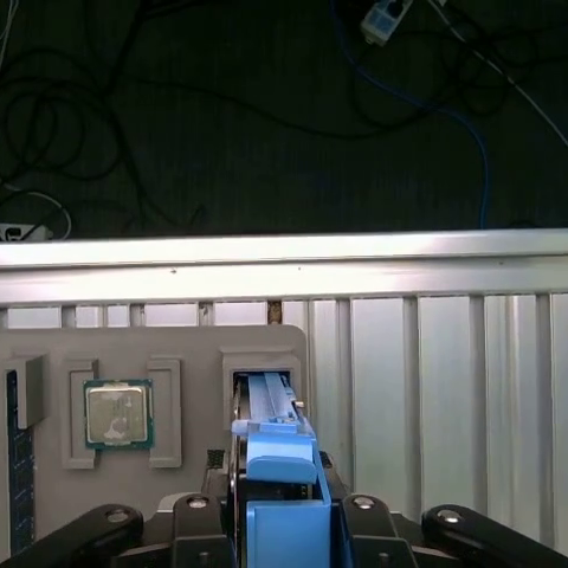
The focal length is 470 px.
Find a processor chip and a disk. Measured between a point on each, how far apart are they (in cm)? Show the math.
Processor chip: pixel (117, 415), depth ~ 25.4 cm
Disk: pixel (271, 454), depth ~ 12.3 cm
Offset across the image ~ 7.9 cm
Depth offset = 25.4 - 12.3 = 13.1 cm
Total distance = sqrt(offset across the image**2 + depth offset**2) = sqrt(7.9**2 + 13.1**2) = 15.3 cm
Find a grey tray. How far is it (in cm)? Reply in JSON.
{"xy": [181, 346], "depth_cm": 26.4}
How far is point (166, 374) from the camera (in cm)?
25.8
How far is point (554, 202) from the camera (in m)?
1.119
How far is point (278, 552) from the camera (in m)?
0.108
